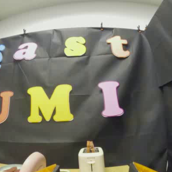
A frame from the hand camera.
**How much distance separates the camera from the shallow dish at x=8, y=166?
(1) 46.4 in
(2) 13.7 in
(3) 25.2 in
(4) 85.4 in**
(3)

**How far away does the spot at x=66, y=154 sit from the point where this was shot?
(1) 33.1 in
(2) 7.6 in
(3) 69.3 in
(4) 15.8 in**
(1)

**What's the z-distance of the white toaster at x=91, y=163 from the camera?
(1) 20.7 in
(2) 13.9 in
(3) 9.3 in
(4) 30.9 in**
(1)

**What is the distance between the camera and the spot at x=31, y=75?
(1) 8.8 in
(2) 42.8 in
(3) 14.9 in
(4) 25.3 in**
(2)

**How far from the camera would you say the spot at x=128, y=87 is?
(1) 20.1 in
(2) 41.1 in**
(2)

**Please report the distance between the lens and the spot at x=122, y=22.
(1) 53.4 in
(2) 105.9 in
(3) 13.6 in
(4) 26.9 in**
(1)

**What's the 3D distance the shallow dish at x=8, y=166 to the spot at x=122, y=22?
(1) 47.6 in
(2) 70.1 in**
(2)

**The spot at x=106, y=134 — depth?
(1) 11.0 in
(2) 36.0 in
(3) 65.2 in
(4) 19.9 in**
(2)

